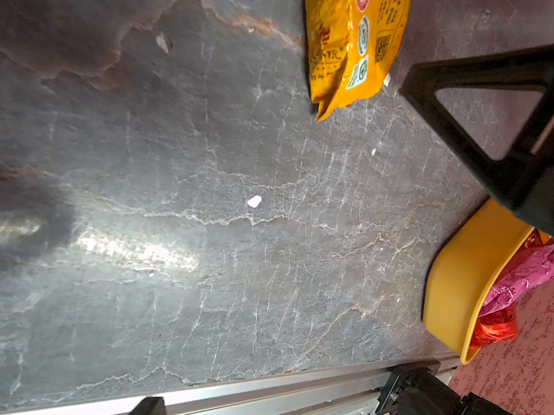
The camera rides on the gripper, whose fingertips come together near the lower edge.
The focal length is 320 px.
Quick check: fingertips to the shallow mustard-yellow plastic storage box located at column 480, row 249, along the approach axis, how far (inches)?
9.7 inches.
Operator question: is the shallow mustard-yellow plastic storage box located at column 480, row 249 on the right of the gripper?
Yes.
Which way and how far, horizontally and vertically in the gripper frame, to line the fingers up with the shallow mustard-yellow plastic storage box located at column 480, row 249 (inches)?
8.6 inches to the right / 3.7 inches down.
